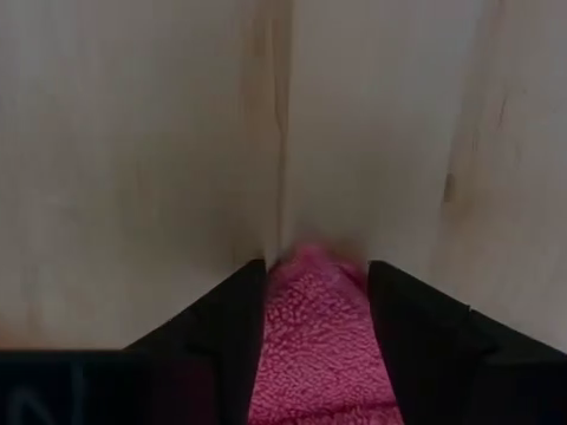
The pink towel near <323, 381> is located 3.1 cm from the end effector's fingertips.
